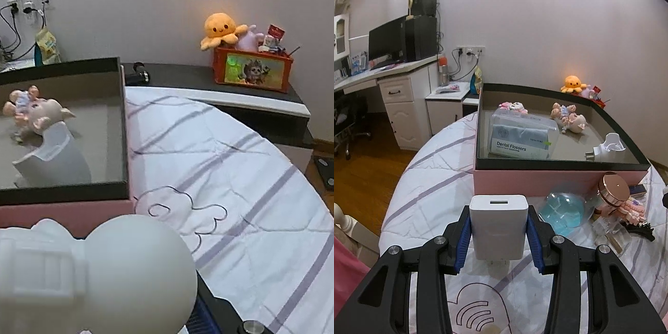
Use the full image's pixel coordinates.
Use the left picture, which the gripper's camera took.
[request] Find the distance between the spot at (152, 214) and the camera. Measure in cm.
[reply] 22.2
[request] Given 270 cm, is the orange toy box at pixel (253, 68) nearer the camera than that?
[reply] Yes
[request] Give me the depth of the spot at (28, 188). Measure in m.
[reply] 0.159
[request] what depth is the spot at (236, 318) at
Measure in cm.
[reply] 8.2
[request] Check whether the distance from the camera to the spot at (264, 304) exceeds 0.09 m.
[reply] Yes
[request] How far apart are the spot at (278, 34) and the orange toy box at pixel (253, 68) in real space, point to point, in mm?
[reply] 267
